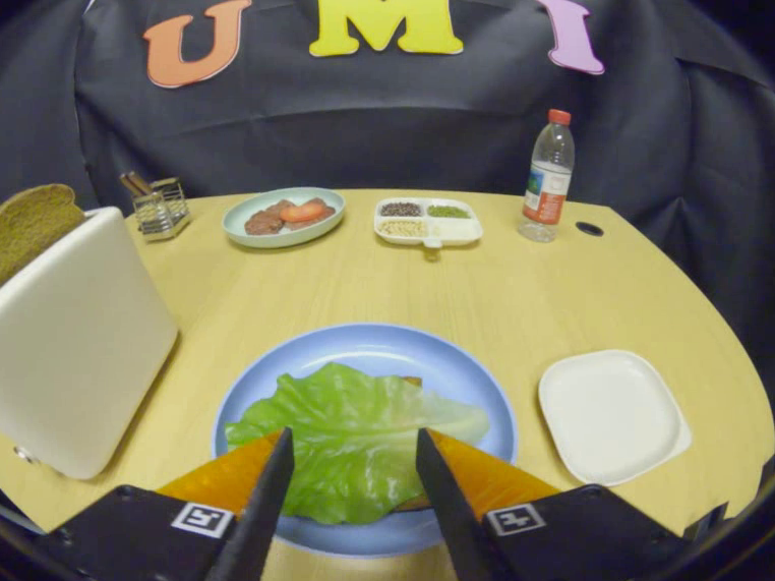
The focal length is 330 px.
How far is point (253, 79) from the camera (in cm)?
58.8
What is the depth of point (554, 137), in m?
0.352
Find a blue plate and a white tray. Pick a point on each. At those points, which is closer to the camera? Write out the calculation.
Blue plate: at (386, 349), depth ≈ 27.2 cm
White tray: at (451, 232), depth ≈ 45.8 cm
Comparison: 27.2 < 45.8
Closer to the camera: blue plate
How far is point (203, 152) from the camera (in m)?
0.700
